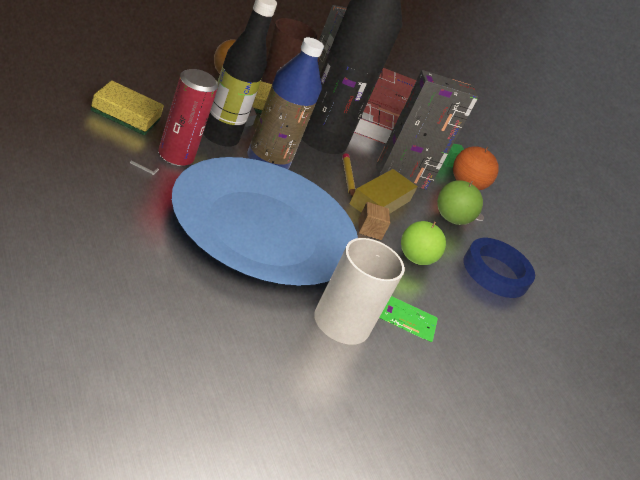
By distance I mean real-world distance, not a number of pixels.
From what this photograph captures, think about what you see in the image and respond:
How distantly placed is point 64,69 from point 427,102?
0.559 meters

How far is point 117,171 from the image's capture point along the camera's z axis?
1.155 m

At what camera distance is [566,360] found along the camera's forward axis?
3.900 feet

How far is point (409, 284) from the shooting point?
1.194 m

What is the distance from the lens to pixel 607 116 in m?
1.972

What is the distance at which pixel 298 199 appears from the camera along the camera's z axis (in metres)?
1.241

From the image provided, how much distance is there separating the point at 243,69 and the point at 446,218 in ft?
1.296

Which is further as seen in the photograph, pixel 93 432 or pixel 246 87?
pixel 246 87

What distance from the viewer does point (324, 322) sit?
1048 mm

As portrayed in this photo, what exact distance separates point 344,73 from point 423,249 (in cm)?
30.9

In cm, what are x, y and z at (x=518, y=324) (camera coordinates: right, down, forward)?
(28.4, 12.1, 121.4)

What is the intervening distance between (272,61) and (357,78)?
0.219 m

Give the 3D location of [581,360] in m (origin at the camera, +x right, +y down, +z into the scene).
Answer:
(0.370, 0.170, 1.201)

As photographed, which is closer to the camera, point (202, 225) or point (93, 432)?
point (93, 432)

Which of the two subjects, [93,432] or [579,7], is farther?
[579,7]

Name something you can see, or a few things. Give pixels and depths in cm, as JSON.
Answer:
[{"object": "bottle", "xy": [240, 78], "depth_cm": 122.7}, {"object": "sponge", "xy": [127, 107], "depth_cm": 123.1}]

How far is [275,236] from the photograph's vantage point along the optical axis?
1.162 meters

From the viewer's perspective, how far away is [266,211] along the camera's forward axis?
119.9 cm
